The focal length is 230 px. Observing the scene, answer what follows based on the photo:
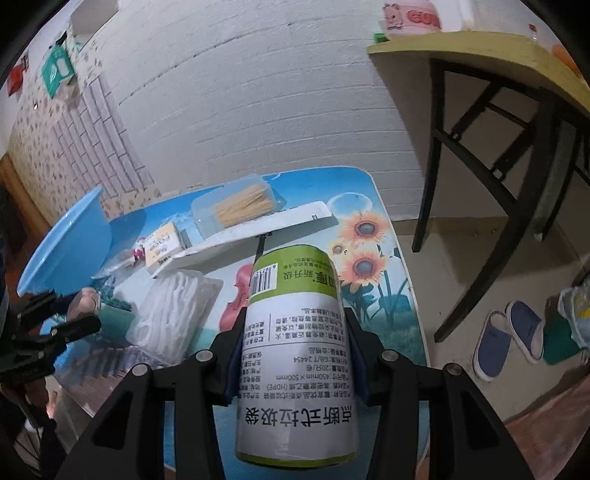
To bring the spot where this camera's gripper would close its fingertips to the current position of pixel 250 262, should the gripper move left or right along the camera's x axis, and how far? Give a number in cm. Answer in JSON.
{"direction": "left", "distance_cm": 4.2}

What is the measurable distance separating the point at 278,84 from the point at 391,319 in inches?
26.72

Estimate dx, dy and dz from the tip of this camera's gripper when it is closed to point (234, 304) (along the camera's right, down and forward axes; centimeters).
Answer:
(-5.1, 0.4, 4.4)

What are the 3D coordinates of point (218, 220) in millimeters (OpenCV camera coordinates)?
(-90, -38, 250)

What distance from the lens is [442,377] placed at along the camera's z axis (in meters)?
0.060

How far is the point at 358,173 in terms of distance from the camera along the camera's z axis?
11.03 inches

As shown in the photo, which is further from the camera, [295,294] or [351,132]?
[351,132]

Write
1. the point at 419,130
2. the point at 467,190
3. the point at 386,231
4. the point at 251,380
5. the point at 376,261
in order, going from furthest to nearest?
the point at 467,190
the point at 419,130
the point at 386,231
the point at 376,261
the point at 251,380

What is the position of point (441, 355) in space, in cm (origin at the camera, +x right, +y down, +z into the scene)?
(46.9, 32.7, 55.9)

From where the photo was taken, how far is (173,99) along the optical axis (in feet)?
1.800

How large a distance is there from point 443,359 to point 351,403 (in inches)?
28.28

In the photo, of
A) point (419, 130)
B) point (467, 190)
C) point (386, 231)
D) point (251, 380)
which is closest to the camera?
point (251, 380)

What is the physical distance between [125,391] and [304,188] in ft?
0.887

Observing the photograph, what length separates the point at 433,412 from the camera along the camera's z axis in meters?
0.055

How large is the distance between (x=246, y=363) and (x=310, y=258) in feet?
0.169

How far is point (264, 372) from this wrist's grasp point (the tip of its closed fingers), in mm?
61

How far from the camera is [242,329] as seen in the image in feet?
0.300

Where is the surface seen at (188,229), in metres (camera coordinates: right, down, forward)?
(-0.139, -0.030, 0.267)

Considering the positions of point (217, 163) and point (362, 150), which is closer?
point (362, 150)

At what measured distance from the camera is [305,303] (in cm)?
8.4

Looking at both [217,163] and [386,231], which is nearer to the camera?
[386,231]

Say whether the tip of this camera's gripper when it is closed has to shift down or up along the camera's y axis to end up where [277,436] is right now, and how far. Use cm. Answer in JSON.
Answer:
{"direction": "down", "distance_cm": 2.1}

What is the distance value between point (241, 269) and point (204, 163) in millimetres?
714

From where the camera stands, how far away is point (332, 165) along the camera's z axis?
2.375 ft

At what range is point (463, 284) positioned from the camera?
69.8 centimetres

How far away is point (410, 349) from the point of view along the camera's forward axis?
0.394ft

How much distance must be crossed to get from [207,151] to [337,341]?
2.689 feet
